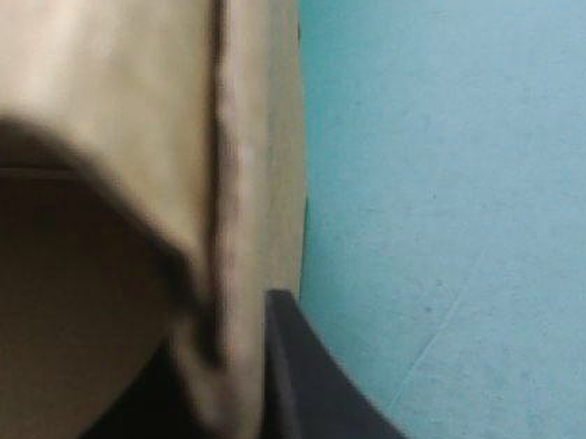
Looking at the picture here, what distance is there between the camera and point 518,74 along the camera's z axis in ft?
0.860

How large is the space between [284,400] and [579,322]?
15.9 cm

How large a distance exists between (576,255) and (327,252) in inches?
3.04

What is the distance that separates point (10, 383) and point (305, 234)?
10.6cm

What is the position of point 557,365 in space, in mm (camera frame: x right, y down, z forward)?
(76, 42, 215)

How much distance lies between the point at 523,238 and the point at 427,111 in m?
0.058

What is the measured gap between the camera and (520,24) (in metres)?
0.272

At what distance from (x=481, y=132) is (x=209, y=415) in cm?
19.5

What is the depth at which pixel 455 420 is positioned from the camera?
21.0 cm

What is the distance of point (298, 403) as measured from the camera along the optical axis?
0.085 metres

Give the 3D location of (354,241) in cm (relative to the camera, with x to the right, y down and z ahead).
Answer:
(2.1, 0.7, 23.8)

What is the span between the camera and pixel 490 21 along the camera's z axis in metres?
0.275

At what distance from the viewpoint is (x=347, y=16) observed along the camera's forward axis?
0.284 meters

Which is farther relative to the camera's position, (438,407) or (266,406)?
(438,407)

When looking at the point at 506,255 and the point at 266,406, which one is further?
the point at 506,255

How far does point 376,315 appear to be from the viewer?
226mm

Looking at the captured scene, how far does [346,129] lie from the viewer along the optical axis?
25.9 centimetres

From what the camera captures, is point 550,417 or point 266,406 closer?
point 266,406

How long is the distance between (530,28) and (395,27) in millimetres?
51

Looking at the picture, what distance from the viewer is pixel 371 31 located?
0.914ft

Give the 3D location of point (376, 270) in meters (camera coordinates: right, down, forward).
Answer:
(0.027, 0.016, 0.233)
